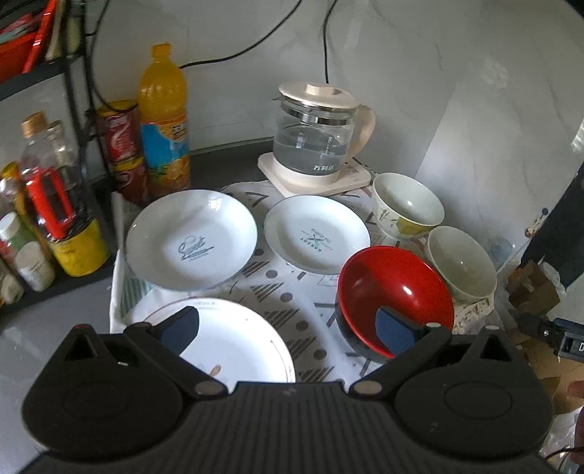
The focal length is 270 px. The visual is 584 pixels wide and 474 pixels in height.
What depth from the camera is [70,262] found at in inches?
11.42

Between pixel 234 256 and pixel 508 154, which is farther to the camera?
pixel 508 154

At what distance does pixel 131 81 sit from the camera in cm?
33.7

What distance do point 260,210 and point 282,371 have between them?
0.924 feet

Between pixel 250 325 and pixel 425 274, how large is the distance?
0.809 feet

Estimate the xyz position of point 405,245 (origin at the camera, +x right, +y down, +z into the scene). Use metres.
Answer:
(0.221, 0.003, 0.477)

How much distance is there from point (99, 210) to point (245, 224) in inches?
8.66

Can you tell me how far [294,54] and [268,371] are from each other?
21.79 inches

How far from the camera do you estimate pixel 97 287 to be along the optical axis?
1.101 feet

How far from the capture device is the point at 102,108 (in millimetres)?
311

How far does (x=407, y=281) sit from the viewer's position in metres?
0.366

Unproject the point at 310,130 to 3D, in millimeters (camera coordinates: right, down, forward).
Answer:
(39, -190, 428)

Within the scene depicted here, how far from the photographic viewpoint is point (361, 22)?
0.444 metres

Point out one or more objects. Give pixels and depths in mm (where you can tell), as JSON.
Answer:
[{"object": "smaller plate", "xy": [317, 233], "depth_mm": 460}, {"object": "big flower plate", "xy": [239, 342], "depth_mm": 312}, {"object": "orange drink bottle", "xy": [165, 119], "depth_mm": 352}, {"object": "glass kettle", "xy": [315, 143]}, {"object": "patterned cloth", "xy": [292, 292], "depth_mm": 378}, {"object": "red bowl", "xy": [393, 288], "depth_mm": 374}]

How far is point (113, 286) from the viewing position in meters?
0.309

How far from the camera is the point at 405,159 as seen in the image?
3.181 feet

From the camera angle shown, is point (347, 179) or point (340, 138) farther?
point (347, 179)

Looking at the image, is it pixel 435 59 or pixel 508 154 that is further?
pixel 508 154
